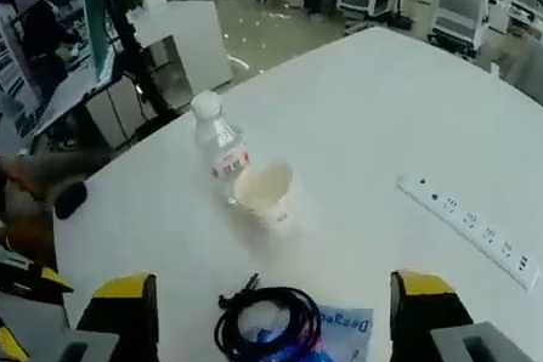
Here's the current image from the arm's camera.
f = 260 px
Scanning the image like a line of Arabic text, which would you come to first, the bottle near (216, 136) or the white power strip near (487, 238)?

The white power strip.

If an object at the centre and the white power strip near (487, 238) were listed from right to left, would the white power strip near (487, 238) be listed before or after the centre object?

Before.

